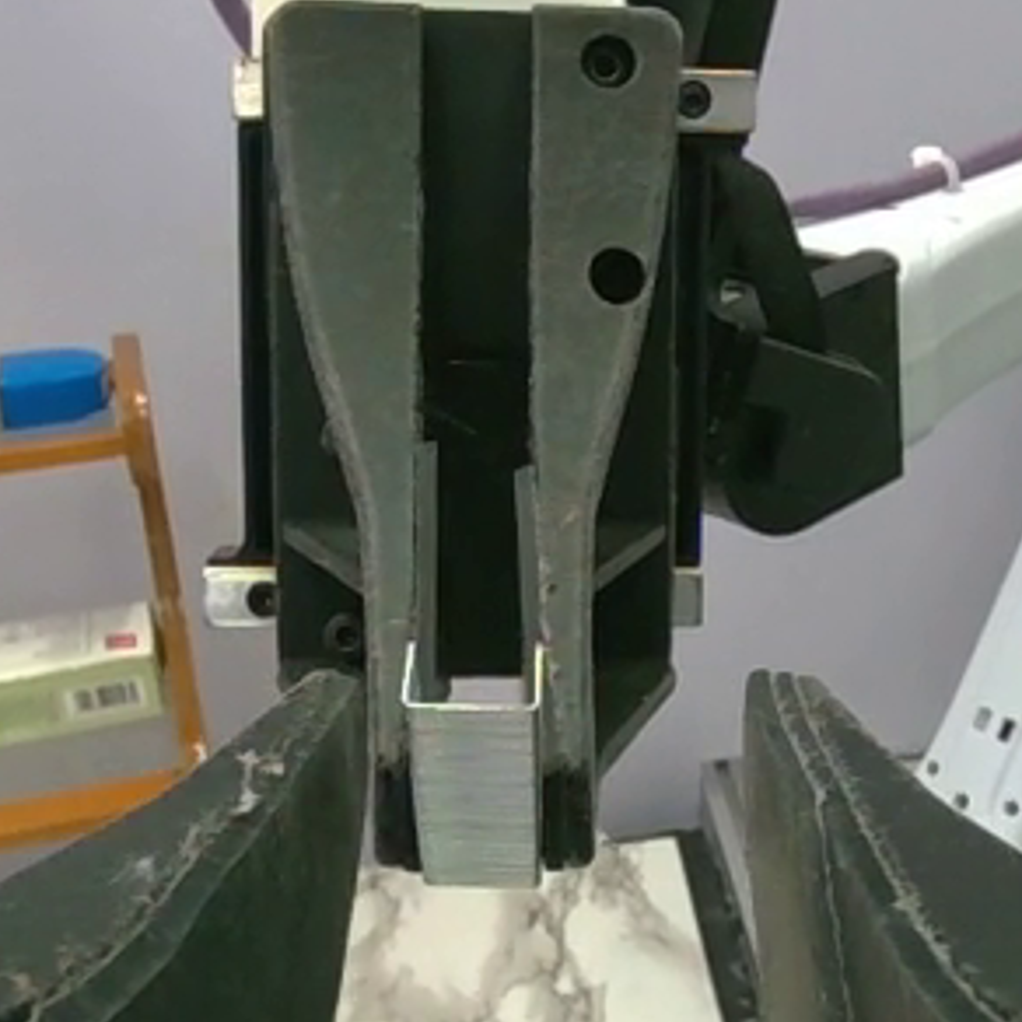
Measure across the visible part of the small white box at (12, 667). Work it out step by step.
True size ≈ 5.0 cm
Opposite edges: (6, 627), (24, 742)
Apparent size = √((24 − 6)² + (742 − 627)²) = 116 px
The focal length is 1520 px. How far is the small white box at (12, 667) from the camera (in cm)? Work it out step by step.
Depth = focal length × true size ÷ apparent size = 1520 × 5.0 ÷ 116 = 65.5 cm
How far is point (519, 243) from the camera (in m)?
0.21
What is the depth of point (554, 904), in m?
0.78
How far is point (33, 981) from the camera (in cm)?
7.5
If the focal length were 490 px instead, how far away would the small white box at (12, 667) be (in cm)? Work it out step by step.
Depth = focal length × true size ÷ apparent size = 490 × 5.0 ÷ 116 = 21.1 cm
